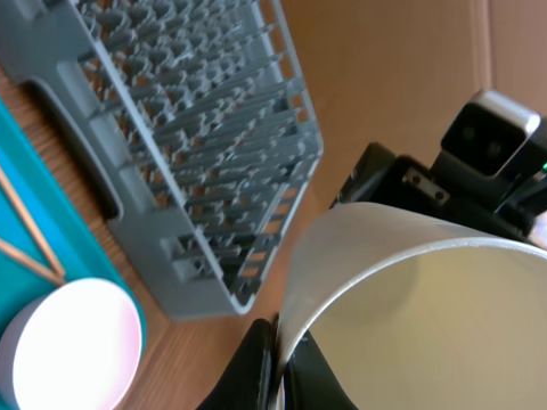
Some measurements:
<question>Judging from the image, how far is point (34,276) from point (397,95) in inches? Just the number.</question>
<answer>32.0</answer>
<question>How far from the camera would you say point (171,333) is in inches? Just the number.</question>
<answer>18.6</answer>
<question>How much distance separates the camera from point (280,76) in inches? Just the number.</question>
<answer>29.6</answer>
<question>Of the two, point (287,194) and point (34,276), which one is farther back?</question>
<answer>point (287,194)</answer>
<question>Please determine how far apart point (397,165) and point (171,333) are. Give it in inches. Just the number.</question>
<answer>13.9</answer>
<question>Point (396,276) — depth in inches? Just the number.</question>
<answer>5.1</answer>
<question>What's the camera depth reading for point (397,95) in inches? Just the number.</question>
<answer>34.4</answer>
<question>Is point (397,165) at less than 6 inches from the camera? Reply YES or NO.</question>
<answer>NO</answer>
